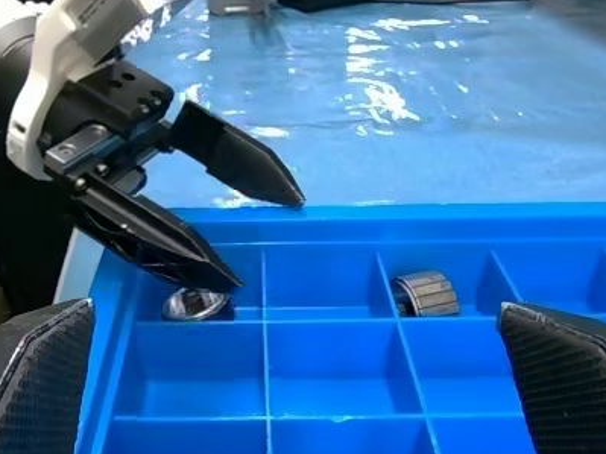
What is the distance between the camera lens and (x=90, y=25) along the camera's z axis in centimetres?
21.0

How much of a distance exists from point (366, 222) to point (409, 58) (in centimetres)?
42.1

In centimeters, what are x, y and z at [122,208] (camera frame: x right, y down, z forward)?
(-6.7, -0.7, 21.4)

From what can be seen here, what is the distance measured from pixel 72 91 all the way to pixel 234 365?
125 mm

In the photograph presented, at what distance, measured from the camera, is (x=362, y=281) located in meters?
0.277

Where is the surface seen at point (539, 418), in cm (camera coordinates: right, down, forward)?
(3.6, 3.0, 9.5)

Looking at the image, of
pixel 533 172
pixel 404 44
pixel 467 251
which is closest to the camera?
pixel 467 251

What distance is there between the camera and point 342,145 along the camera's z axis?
450mm

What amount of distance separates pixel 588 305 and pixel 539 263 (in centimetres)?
3.2

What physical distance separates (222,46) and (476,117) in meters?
0.314

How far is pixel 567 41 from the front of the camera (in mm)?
710

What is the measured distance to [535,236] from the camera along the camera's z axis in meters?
0.270

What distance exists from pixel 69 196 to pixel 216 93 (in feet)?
1.140

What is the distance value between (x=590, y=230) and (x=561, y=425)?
203 mm

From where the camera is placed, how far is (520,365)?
103mm

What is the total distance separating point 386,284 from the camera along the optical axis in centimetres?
25.7

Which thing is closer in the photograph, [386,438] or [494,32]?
[386,438]

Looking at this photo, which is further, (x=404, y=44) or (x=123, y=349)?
(x=404, y=44)

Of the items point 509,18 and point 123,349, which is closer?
point 123,349

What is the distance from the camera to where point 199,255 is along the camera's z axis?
0.218 meters

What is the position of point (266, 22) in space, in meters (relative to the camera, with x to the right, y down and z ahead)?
(-0.050, -0.263, 0.779)

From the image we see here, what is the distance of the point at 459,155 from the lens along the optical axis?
443 millimetres

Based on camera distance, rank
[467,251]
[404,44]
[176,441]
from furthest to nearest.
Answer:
[404,44]
[467,251]
[176,441]
